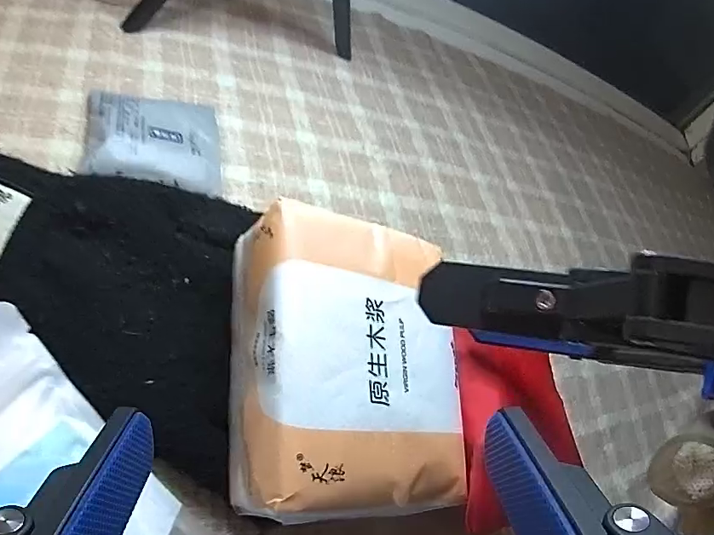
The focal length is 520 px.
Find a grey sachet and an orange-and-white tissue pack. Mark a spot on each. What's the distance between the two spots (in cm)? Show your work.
Grey sachet: pixel (152, 138), depth ≈ 25.3 cm
Orange-and-white tissue pack: pixel (341, 364), depth ≈ 16.8 cm
Gap across the image ≈ 13.6 cm
Depth gap = 25.3 - 16.8 = 8.5 cm
Total distance = sqrt(gap across the image^2 + depth gap^2) = sqrt(13.6^2 + 8.5^2) = 16.0 cm
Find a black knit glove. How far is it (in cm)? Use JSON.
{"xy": [92, 261], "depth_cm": 19.7}
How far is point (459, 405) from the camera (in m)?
0.201
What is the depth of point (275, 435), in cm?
15.0
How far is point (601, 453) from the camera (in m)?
0.289
